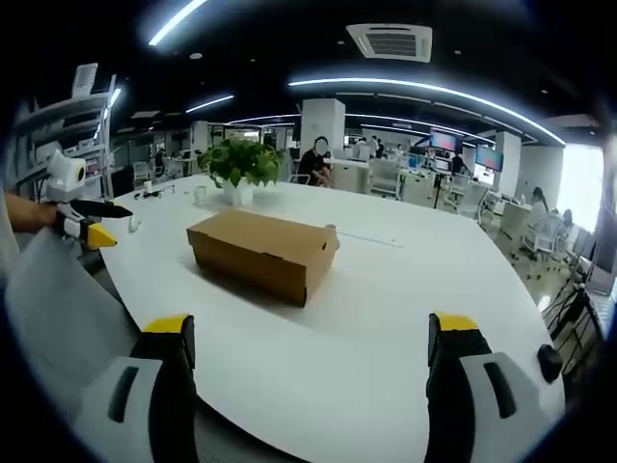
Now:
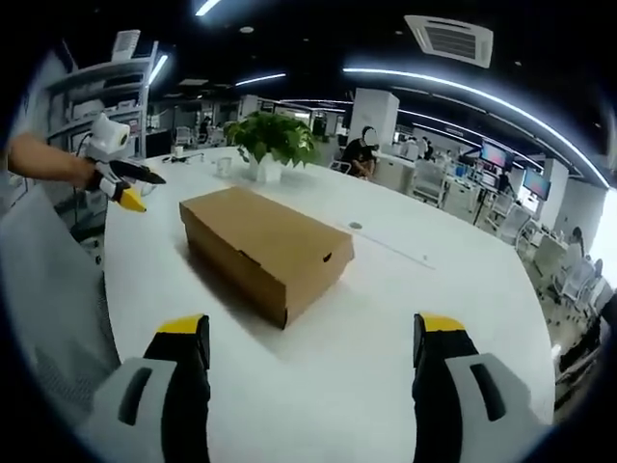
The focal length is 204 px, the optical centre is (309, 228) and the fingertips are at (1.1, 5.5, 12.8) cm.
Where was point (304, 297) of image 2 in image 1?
[313, 280]
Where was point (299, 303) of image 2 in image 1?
[311, 284]
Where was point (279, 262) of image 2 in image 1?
[293, 254]
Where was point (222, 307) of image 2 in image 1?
[244, 301]
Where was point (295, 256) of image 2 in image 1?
[303, 249]
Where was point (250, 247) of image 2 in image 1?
[269, 249]
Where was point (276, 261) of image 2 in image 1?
[291, 254]
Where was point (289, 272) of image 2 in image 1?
[303, 259]
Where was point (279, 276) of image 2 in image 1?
[299, 262]
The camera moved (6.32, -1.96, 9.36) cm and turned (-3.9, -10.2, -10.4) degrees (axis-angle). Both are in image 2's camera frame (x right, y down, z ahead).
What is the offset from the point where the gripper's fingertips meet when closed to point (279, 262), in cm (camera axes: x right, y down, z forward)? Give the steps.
Same point in image 1: (293, 254)
Lens distortion: small
Without the rotation = (293, 254) rotated by (3.9, 10.2, 10.4) degrees = (326, 240)
Disparity in x = 326 − 279 = 47 px
Pixels from centre = 326 − 309 = 17 px
Depth = (focal length × move right − pixels from centre × move ahead) ÷ disparity = (204 × 6.32 − 17 × 9.36) ÷ 47 = (1289.28 − 159.12) ÷ 47 = 1130.16 ÷ 47 = 24.0 cm
Right of the camera ≈ -3.6 cm
Down from the camera ≈ 4.2 cm
Offset = (right, down, depth) − fingertips = (-3.6, 4.2, 24.0) − (1.1, 5.5, 12.8) = (-4.7, -1.3, 11.2) cm
Between the fingers? no
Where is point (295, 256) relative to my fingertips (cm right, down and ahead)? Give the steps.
Same point in image 1: (303, 249)
Lens distortion: small
Without the rotation = (303, 249) rotated by (3.9, 10.2, 10.4) degrees = (337, 237)
Disparity in x = 337 − 295 = 42 px
Pixels from centre = 337 − 309 = 28 px
Depth = (focal length × move right − pixels from centre × move ahead) ÷ disparity = (204 × 6.32 − 28 × 9.36) ÷ 42 = (1289.28 − 262.08) ÷ 42 = 1027.2 ÷ 42 = 24.5 cm
Right of the camera = (x − centre x) × depth ÷ focal length = (295 − 309) × 24.5 ÷ 204 = -1.7 cm
Down from the camera = (y − centre y) × depth ÷ focal length = (256 − 228) × 24.5 ÷ 204 = 3.4 cm
Offset = (right, down, depth) − fingertips = (-1.7, 3.4, 24.5) − (1.1, 5.5, 12.8) = (-2.8, -2.1, 11.7) cm
Between the fingers? no
